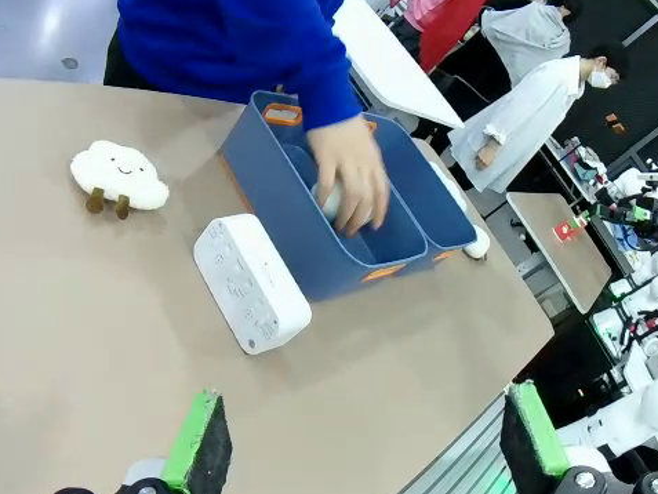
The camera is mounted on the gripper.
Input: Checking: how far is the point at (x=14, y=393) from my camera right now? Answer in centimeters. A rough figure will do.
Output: around 32 cm
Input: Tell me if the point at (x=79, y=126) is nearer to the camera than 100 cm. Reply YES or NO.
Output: YES
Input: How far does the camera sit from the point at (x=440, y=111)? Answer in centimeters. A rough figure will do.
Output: around 166 cm
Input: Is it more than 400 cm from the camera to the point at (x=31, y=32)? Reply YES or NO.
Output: NO
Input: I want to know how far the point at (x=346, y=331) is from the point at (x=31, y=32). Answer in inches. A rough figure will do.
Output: around 76 in
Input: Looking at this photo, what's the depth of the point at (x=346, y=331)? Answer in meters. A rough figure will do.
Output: around 0.62 m
